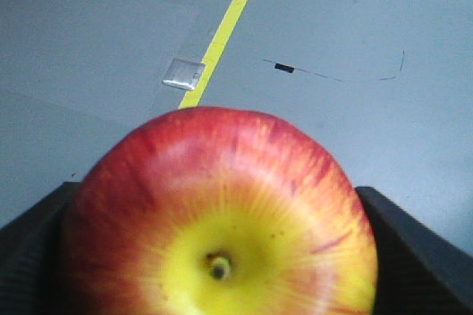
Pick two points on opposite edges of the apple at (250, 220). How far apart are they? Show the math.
Actual size: about 6.8 cm
Opposite edges: (63, 220), (367, 220)
Apparent size = 367 - 63 = 304 px
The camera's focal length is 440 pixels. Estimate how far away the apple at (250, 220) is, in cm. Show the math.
Depth = focal length * actual size / apparent size = 440 * 6.8 / 304 = 9.8 cm
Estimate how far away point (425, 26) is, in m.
1.450
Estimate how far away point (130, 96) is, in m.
1.444
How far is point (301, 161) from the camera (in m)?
0.097
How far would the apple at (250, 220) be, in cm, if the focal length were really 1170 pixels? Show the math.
Depth = focal length * actual size / apparent size = 1170 * 6.8 / 304 = 26.2 cm
